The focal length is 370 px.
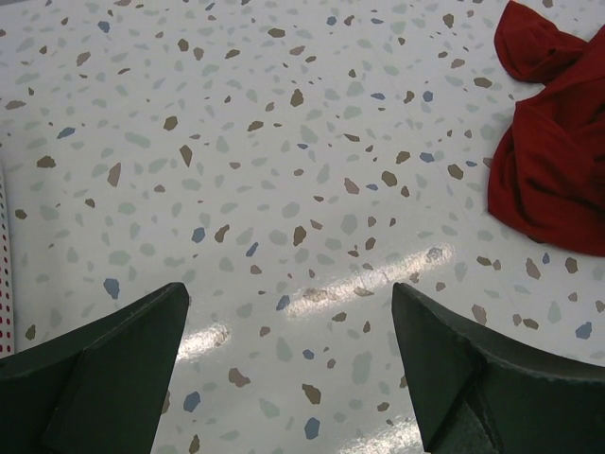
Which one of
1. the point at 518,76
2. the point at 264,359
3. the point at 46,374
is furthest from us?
the point at 518,76

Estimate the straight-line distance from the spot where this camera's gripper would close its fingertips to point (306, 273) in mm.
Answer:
191

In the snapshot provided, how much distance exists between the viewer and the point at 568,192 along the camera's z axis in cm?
34.4

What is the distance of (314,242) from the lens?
1.148ft

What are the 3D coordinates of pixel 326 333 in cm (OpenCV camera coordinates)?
(1.6, 9.0, 32.0)

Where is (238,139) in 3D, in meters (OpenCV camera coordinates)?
(-0.074, -0.096, 0.389)

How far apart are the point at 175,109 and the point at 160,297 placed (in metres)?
0.335

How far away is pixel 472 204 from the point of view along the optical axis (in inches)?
14.50

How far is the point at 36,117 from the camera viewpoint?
39.4 centimetres

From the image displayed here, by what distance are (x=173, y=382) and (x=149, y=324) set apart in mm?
225

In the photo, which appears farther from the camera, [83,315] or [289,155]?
[289,155]

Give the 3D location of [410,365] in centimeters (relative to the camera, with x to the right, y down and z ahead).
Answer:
(3.4, 4.5, 12.2)

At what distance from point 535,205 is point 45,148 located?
1.611 feet

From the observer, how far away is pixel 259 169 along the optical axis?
0.377 metres

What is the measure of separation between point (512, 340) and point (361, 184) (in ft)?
0.965

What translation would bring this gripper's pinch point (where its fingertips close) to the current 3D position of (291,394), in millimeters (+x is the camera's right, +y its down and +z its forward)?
(-6, 111, 154)

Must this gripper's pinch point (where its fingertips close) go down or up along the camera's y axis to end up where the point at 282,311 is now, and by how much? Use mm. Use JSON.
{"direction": "down", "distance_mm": 48}

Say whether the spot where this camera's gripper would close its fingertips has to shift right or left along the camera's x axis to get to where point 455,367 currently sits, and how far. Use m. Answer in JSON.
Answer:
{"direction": "right", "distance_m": 0.043}

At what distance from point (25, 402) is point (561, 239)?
40.1 cm

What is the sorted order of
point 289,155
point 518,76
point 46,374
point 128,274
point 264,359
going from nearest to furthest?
point 46,374
point 264,359
point 128,274
point 289,155
point 518,76

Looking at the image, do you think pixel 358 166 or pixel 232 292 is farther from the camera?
pixel 358 166

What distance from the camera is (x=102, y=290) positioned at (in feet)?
1.079

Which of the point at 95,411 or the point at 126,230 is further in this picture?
the point at 126,230

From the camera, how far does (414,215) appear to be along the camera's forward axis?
363 millimetres

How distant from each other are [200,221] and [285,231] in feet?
0.271

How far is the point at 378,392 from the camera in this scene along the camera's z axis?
0.304m

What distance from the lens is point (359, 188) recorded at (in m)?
0.372
